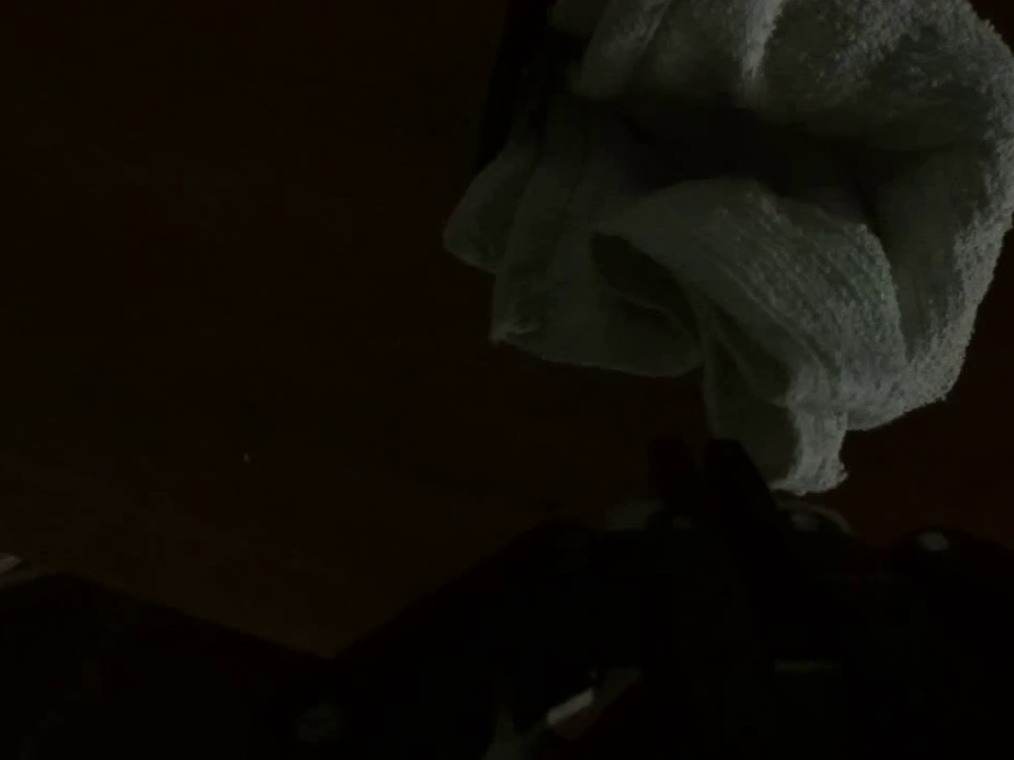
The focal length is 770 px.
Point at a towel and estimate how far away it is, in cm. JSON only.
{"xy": [833, 125], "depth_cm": 21.3}
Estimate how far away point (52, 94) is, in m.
0.366
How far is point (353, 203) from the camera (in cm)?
36.9
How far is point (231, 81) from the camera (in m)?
0.355
